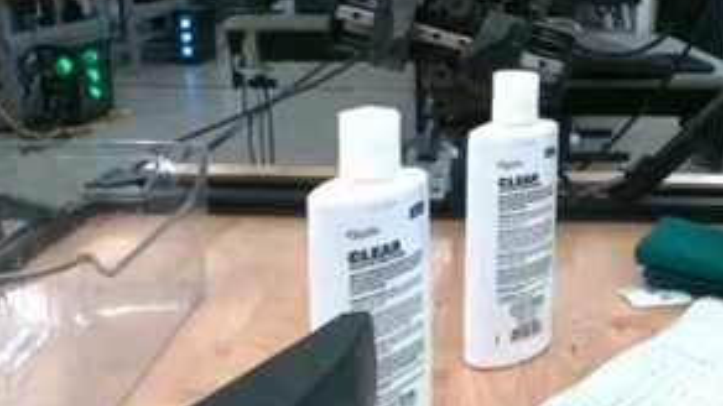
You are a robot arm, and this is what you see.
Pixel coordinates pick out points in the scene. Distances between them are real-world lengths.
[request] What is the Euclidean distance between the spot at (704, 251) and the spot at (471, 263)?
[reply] approximately 21.9 cm
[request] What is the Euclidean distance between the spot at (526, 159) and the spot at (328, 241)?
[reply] approximately 16.0 cm
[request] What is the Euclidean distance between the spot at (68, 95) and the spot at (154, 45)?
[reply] approximately 124.5 cm
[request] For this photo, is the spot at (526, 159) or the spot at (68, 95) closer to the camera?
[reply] the spot at (526, 159)
